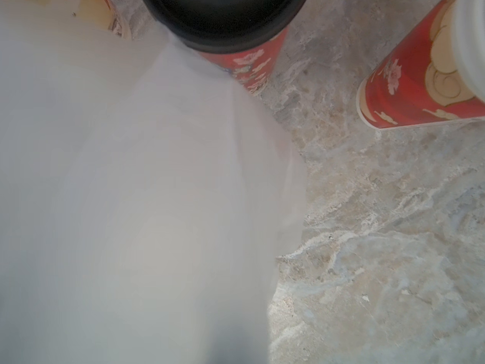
Operator: How far forward along the gripper's pointing direction does the black-lidded red cup sit relative to the gripper's fingertips?
Robot: 70 millimetres
Operator: Shift the hand to face the black-lidded red cup: how much over and up or down?
Robot: left: 6 millimetres, up: 104 millimetres
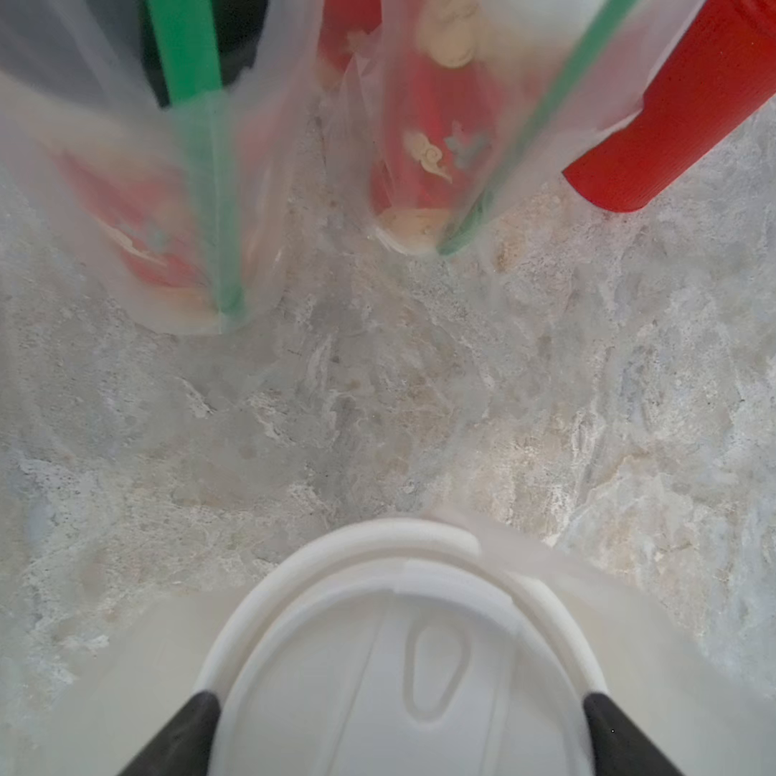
Operator: How far forward along the gripper's pointing direction does the green straw near [588, 58] sit relative to the gripper's fingertips?
Robot: 108 millimetres
Operator: Shift the hand to face the green straw near [588, 58]: how much over and up or down?
Robot: right: 52 millimetres, up: 117 millimetres
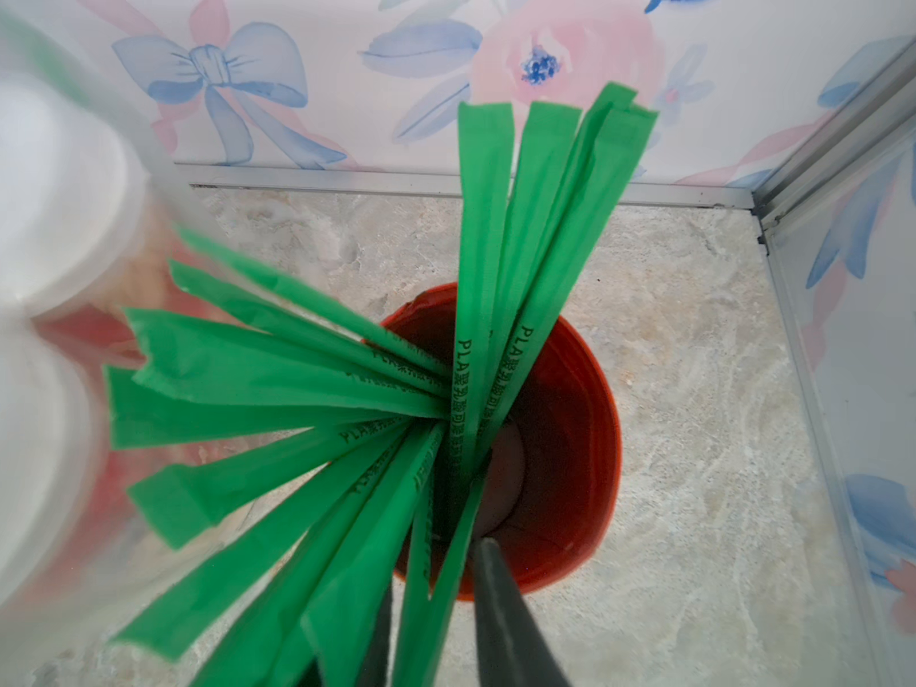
Operator: How far forward along the gripper's pointing direction does the white lid near [4, 427] sit relative to the gripper's fingertips?
Robot: 24 millimetres
Operator: Shift the hand to face the white lid near [4, 427]: how much over and up or down?
Robot: left: 125 millimetres, up: 19 millimetres
